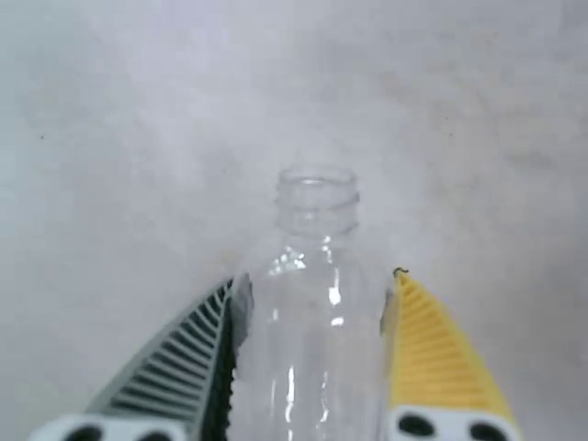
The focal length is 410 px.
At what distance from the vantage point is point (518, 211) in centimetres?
15.1

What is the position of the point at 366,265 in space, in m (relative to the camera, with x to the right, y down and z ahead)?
(0.025, 0.016, 0.144)

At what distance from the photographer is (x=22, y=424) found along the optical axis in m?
0.18

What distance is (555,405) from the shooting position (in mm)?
147

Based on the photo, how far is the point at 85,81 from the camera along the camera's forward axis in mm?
178

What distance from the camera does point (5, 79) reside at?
18.4cm

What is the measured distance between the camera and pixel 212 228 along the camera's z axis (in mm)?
167

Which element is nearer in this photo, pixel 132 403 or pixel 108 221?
pixel 132 403

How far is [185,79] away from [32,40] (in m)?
0.07

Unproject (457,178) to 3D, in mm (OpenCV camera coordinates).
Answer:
(60, -16, 154)

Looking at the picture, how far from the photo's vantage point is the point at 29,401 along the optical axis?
0.18m

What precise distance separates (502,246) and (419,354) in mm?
77

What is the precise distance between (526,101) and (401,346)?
0.11 meters

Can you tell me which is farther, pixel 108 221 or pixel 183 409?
pixel 108 221

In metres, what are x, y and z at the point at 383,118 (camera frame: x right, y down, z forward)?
(0.034, -0.039, 0.159)

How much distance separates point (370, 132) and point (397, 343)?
0.09m

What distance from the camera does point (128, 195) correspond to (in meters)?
0.17

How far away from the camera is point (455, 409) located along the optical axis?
0.08 m

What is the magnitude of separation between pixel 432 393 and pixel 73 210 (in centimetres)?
15.7

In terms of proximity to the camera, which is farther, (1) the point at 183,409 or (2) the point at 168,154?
(2) the point at 168,154

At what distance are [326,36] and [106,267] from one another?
5.11 inches
